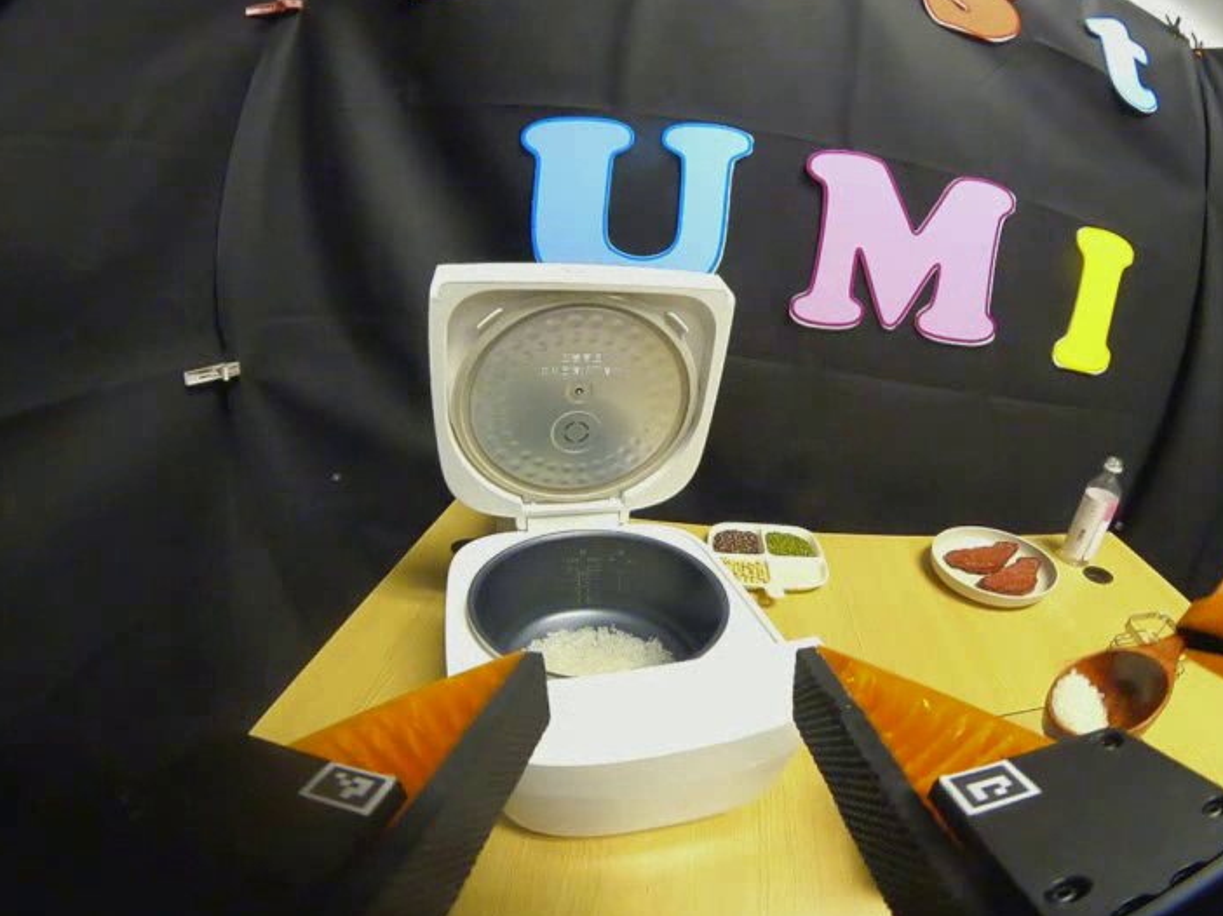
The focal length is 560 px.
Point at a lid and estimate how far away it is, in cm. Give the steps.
Location: (577, 349)
Edge pixels: (432, 396), (715, 396)
Span in pixels = 715 − 432 = 283 px
True span ≈ 24.0 cm
Depth = focal length × true span ÷ span in pixels = 560 × 24.0 ÷ 283 = 47.5 cm
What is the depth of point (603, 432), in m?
0.488
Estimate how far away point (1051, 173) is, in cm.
68.1
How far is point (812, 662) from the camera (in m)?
0.130
